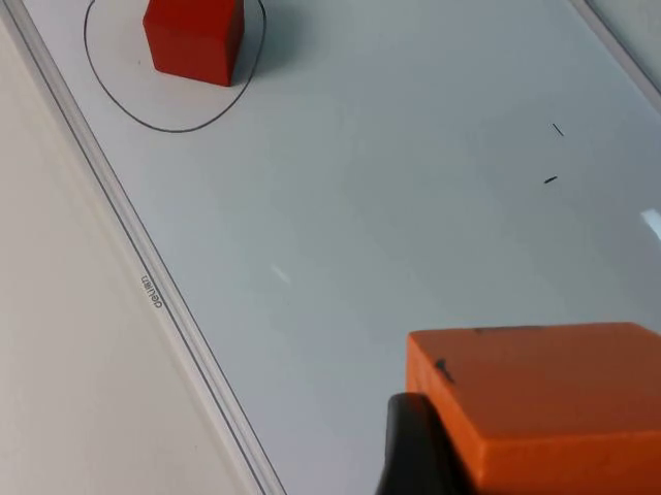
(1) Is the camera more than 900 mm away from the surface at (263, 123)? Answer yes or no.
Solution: no
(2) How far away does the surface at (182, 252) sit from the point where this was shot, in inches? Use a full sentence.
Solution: Measured from the camera, the surface at (182, 252) is 15.3 in away.
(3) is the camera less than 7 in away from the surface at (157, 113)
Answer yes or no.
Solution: no
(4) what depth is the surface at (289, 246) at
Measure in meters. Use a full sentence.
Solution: The surface at (289, 246) lies at roughly 0.398 m from the camera.
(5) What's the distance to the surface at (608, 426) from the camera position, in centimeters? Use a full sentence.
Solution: Seen from the camera, the surface at (608, 426) lies at a depth of 9.5 cm.
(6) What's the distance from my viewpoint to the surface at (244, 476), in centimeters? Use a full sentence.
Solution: Looking through the camera, the surface at (244, 476) is about 35.1 cm away.
